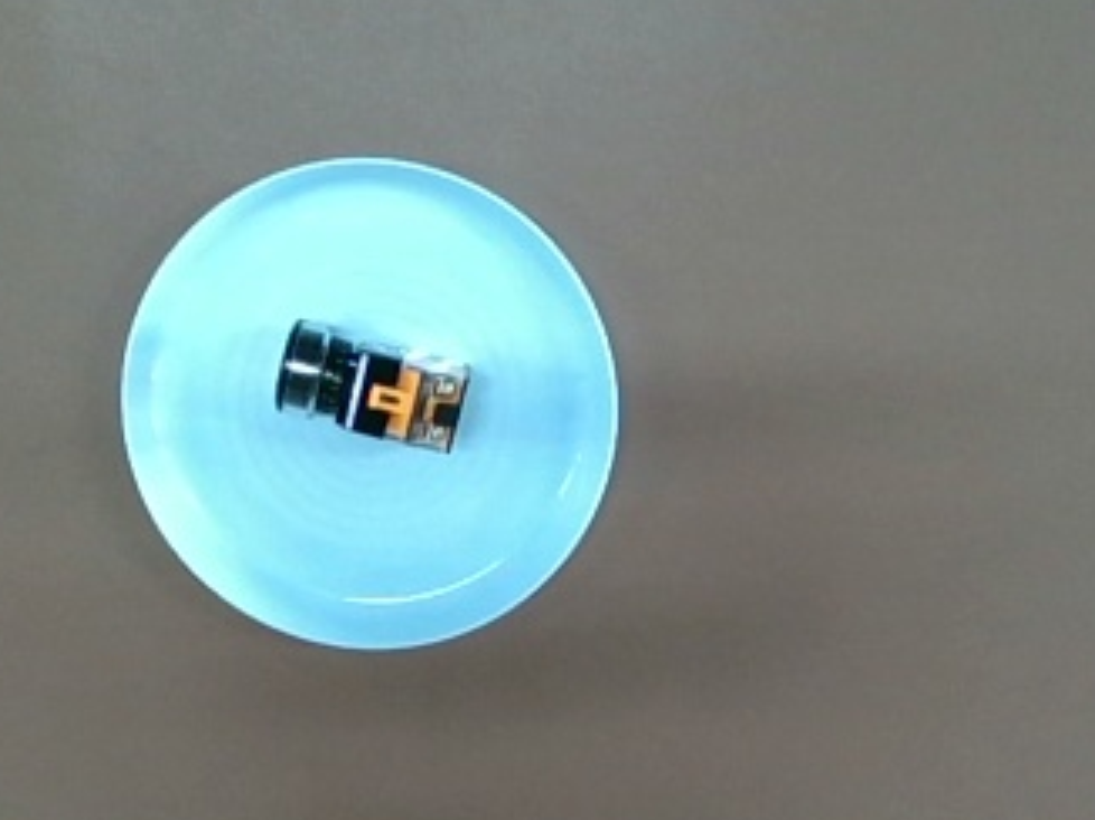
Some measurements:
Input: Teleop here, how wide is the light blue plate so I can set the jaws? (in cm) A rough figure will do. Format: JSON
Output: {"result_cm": 18}
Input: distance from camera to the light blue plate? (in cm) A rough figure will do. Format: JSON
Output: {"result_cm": 52}
